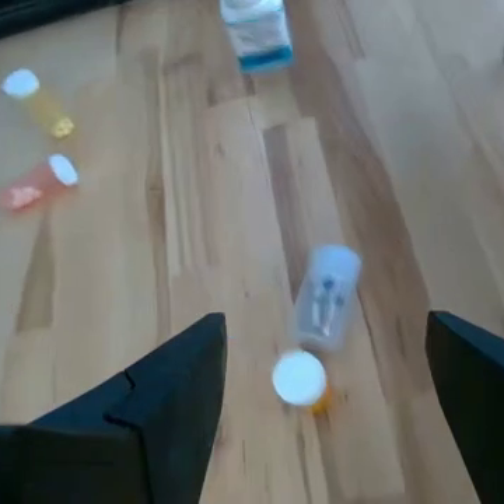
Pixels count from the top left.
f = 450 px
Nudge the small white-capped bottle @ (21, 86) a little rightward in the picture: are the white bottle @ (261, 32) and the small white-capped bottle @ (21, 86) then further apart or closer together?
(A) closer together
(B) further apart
(A) closer together
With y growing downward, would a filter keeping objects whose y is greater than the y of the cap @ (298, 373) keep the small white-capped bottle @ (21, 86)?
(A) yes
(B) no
(B) no
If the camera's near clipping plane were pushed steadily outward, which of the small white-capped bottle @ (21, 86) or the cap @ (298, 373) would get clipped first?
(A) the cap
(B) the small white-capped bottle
(A) the cap
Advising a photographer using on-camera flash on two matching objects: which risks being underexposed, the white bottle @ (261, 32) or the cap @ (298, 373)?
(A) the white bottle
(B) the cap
(A) the white bottle
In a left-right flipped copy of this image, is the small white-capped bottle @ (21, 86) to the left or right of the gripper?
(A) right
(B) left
(A) right
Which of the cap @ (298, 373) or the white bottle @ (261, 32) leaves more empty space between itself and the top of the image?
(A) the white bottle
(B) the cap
(B) the cap
